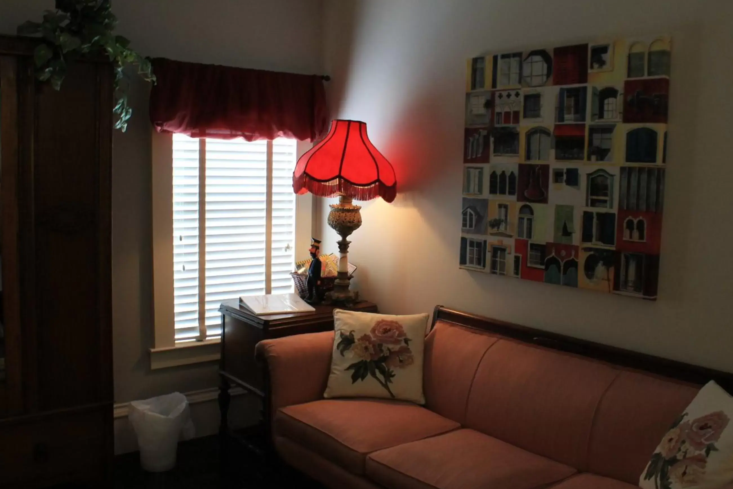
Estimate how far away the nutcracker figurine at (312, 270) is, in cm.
360.9
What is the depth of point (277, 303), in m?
3.463
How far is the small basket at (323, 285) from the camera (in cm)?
366.2
